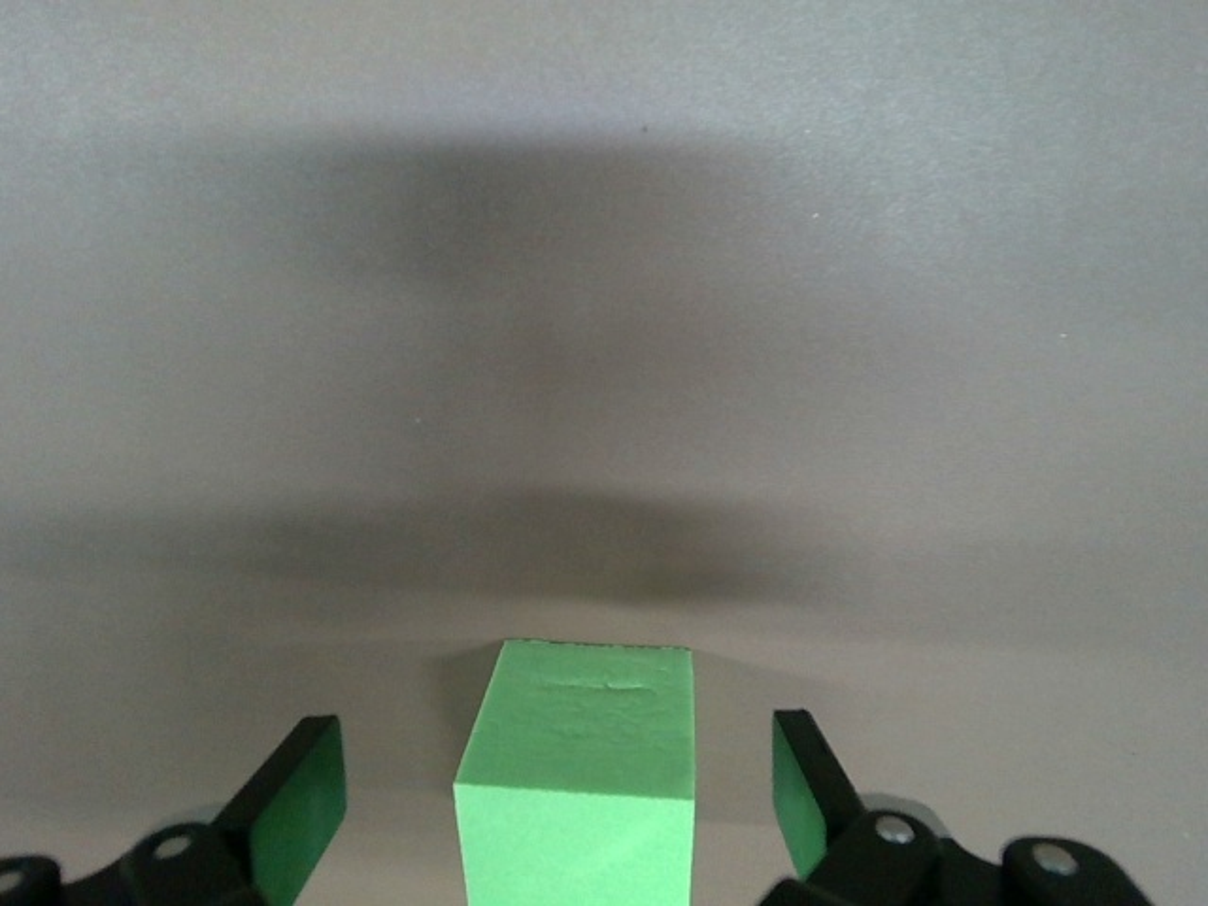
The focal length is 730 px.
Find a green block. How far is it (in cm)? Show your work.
Location: (582, 765)
Edges: (457, 772), (695, 772)
Span in the image = 695 - 457 = 238 px
Real span ≈ 6.1 cm
Distance from the camera = focal length * real span / span in the image = 730 * 6.1 / 238 = 18.7 cm
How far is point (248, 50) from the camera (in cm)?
17.4
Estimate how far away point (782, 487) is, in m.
0.20
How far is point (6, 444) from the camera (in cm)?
22.1
